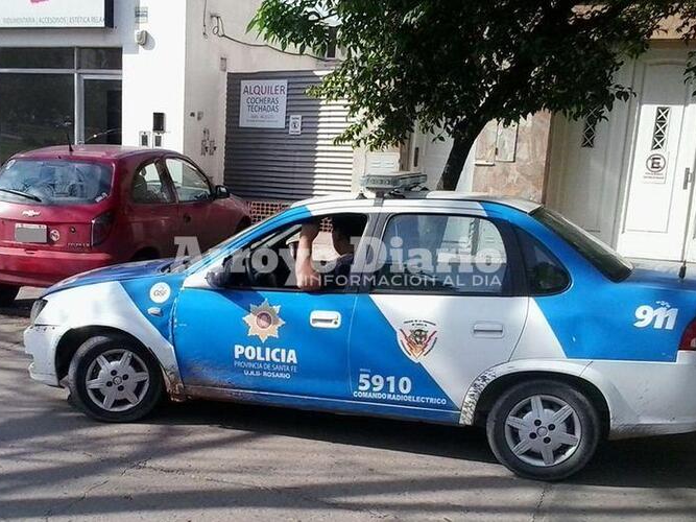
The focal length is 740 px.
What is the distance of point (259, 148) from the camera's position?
1263cm

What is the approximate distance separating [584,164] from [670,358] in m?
6.88

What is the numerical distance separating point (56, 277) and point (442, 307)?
4.09 meters

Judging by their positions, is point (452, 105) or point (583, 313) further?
point (452, 105)

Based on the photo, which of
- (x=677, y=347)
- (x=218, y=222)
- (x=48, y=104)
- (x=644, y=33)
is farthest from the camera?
(x=48, y=104)

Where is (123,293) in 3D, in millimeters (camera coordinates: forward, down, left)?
(4805, 213, 1455)

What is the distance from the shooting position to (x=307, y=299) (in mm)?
4477

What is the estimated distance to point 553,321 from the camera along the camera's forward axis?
4.09 meters

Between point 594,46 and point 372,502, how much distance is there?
417 centimetres

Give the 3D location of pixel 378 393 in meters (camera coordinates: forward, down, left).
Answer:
(4.37, 0.78, -0.18)

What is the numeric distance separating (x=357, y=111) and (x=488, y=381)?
3.20 metres

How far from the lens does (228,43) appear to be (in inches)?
511

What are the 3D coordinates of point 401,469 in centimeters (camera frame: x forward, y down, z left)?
(437, 122, -31)

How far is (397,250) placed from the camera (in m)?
4.44

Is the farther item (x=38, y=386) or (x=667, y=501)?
(x=38, y=386)

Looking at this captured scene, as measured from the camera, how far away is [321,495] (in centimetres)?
400

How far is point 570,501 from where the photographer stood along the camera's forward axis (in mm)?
4024

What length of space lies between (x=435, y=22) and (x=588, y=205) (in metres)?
5.45

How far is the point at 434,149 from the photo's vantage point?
438 inches

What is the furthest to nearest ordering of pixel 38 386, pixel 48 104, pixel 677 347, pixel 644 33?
pixel 48 104 → pixel 644 33 → pixel 38 386 → pixel 677 347

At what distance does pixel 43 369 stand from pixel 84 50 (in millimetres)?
9361

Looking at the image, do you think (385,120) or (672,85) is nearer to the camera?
(385,120)

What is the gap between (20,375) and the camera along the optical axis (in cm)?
584
